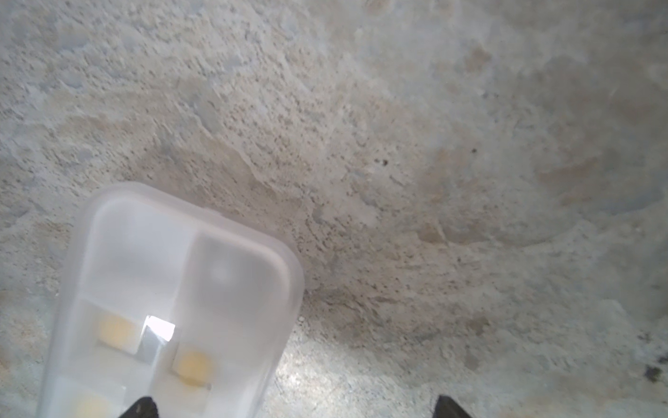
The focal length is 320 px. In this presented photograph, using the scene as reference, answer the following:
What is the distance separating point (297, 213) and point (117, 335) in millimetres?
83

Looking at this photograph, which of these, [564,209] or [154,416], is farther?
[564,209]

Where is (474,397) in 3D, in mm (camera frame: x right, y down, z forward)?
(50, 65, 122)

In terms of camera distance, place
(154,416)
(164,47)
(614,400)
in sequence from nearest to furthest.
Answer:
(154,416) → (164,47) → (614,400)

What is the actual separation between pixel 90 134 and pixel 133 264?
4.5 centimetres

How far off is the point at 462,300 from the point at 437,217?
2.9 centimetres

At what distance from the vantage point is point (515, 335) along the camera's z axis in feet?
0.394

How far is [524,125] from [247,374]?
0.125m

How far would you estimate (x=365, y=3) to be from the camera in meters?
0.105

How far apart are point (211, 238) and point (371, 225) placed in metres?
0.057

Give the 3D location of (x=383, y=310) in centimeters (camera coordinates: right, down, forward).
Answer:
(1.7, 3.4, 11.6)

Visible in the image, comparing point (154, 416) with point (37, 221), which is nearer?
point (154, 416)

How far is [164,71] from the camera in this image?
10.2 cm

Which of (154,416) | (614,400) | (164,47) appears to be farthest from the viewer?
(614,400)

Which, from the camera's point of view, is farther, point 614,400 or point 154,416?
point 614,400

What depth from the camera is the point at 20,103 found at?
100 millimetres

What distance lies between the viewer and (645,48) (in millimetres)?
112

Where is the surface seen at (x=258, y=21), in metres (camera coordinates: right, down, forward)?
(-0.025, -0.055, 0.103)

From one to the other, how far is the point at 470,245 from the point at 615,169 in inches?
1.89

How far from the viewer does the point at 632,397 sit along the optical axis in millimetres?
125

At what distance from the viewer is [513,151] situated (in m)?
0.113

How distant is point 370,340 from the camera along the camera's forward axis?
11.7 centimetres

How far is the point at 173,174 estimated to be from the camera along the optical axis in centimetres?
10.6
